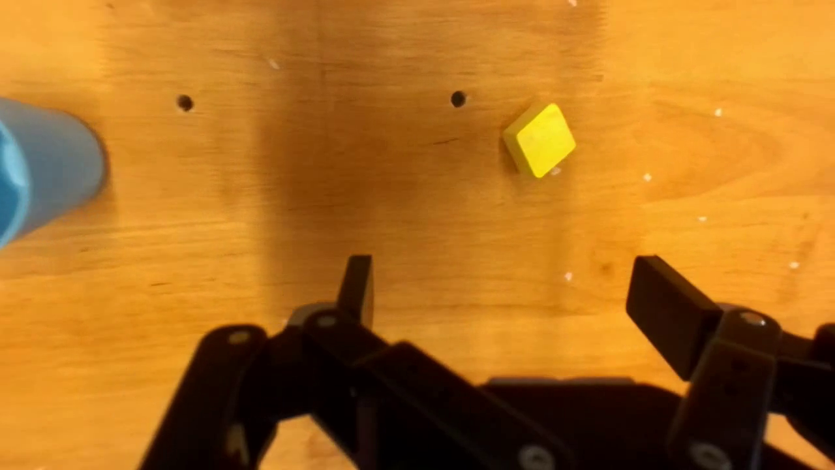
Planning a pinch grasp: is the block narrower than the 6 centimeters finger gap?

Yes.

Estimate the distance between the camera and the block. Use cm. Number only.

27

